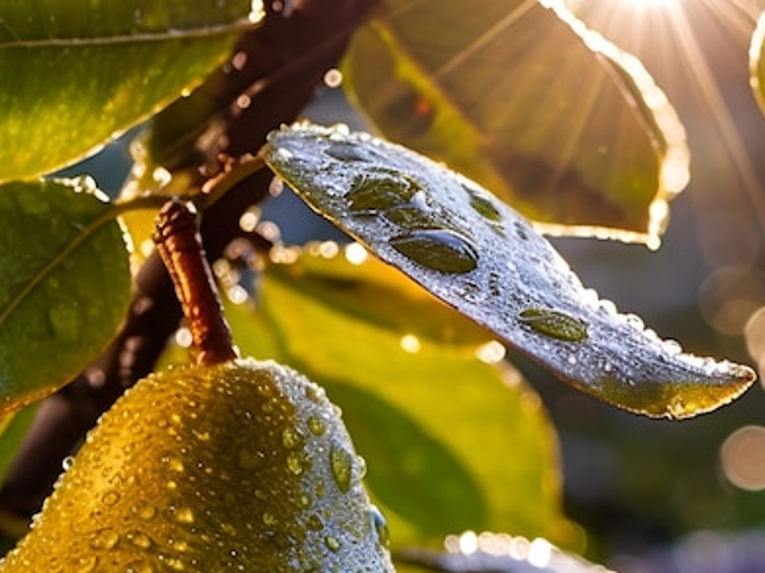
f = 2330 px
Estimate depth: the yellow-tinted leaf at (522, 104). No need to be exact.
13 inches
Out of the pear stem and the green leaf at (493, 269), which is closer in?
the green leaf
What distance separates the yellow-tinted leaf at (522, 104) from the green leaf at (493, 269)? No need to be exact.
3 inches
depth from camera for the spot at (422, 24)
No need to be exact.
14 inches
